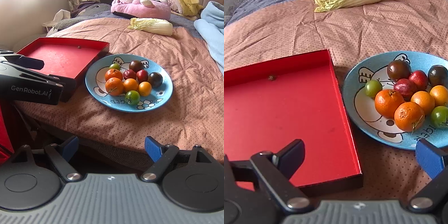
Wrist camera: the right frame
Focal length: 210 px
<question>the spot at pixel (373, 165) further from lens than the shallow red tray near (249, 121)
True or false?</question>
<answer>False</answer>
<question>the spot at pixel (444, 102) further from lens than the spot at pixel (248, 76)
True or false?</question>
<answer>False</answer>
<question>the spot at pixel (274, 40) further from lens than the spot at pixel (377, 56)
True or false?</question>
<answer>True</answer>
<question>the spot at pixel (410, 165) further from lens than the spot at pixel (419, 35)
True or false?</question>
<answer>False</answer>
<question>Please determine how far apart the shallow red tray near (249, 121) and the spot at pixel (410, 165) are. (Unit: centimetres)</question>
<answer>23.8 centimeters</answer>
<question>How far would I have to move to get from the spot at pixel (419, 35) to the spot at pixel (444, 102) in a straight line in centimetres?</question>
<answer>20.3 centimeters</answer>
